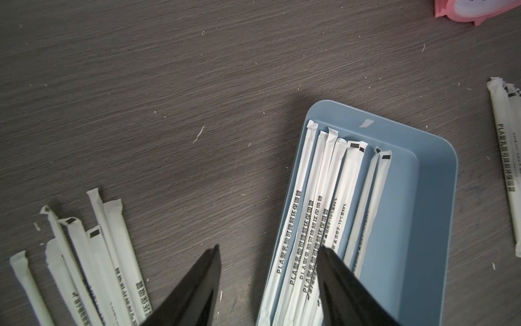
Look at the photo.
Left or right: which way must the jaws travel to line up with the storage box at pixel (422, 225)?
right
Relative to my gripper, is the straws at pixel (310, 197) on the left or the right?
right
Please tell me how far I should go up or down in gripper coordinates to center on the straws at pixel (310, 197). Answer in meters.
0.047 meters down
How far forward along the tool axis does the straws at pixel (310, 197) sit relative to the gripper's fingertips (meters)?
0.109 meters
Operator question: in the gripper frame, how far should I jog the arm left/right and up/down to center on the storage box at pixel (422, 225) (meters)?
0.192 meters to the right and 0.079 meters down
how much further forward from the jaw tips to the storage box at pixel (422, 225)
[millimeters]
99 millimeters
